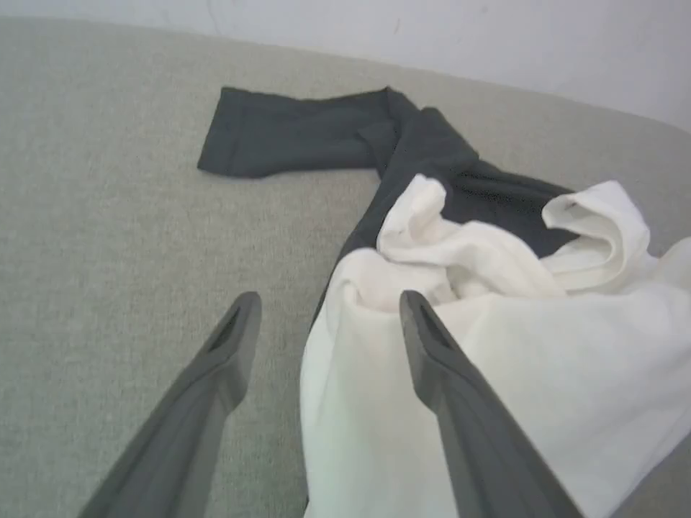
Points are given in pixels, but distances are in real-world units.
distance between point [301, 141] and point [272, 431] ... 19.4 cm
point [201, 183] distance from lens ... 22.5 cm
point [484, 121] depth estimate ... 36.7 cm
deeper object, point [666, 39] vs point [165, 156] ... Point [666, 39]
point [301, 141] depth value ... 26.4 cm
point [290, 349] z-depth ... 18.5 cm
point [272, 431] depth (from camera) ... 16.7 cm
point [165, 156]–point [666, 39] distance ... 86.2 cm
